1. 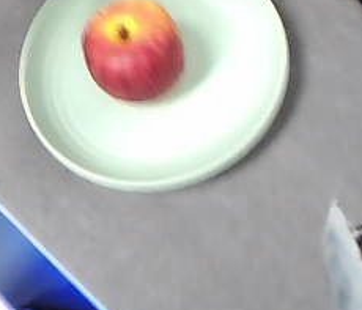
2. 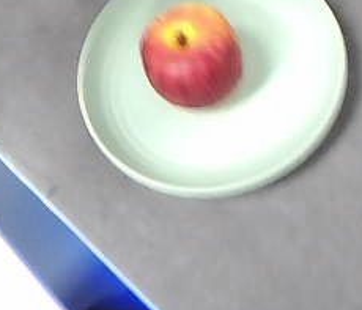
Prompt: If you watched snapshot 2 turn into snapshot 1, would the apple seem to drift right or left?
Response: Left.

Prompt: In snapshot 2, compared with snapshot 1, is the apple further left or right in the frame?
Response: Right.

